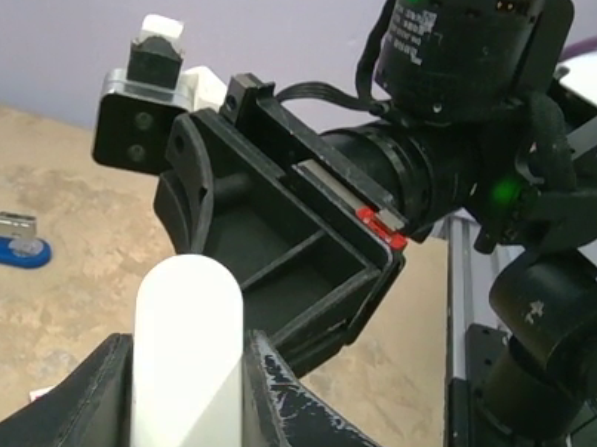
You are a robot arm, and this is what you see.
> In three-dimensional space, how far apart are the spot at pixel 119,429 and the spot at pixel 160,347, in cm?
roughly 1.8 cm
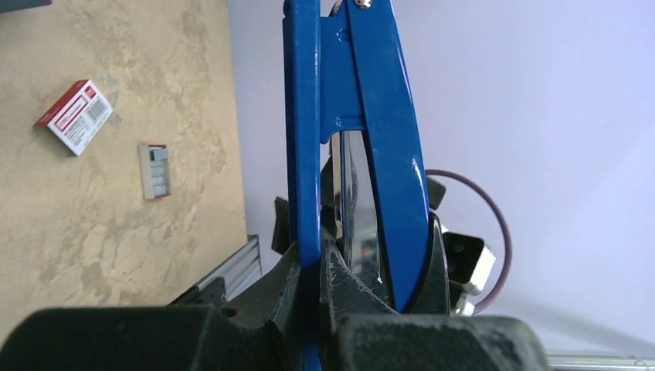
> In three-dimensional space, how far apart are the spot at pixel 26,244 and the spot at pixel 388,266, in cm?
roughly 30.5 cm
